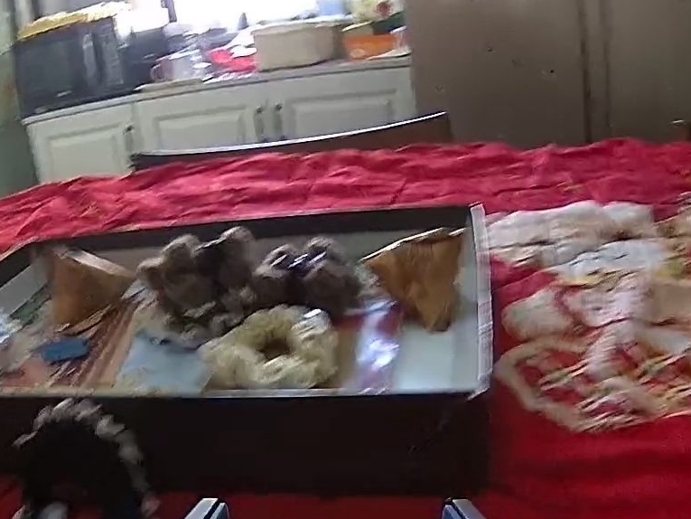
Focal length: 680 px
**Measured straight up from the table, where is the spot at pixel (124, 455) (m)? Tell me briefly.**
Its height is 0.024 metres.

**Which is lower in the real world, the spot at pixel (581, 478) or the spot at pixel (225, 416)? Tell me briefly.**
It's the spot at pixel (581, 478).

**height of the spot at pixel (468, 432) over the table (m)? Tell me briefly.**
It's 0.026 metres up.

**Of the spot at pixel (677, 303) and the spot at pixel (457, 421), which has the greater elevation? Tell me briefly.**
It's the spot at pixel (457, 421).

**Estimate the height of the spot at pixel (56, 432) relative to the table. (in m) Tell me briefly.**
It's 0.030 metres up.

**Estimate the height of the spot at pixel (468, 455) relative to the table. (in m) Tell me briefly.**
Its height is 0.017 metres.

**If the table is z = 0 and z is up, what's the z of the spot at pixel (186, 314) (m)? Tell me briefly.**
Its height is 0.020 metres.

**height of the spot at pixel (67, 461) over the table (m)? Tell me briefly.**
It's 0.019 metres up.

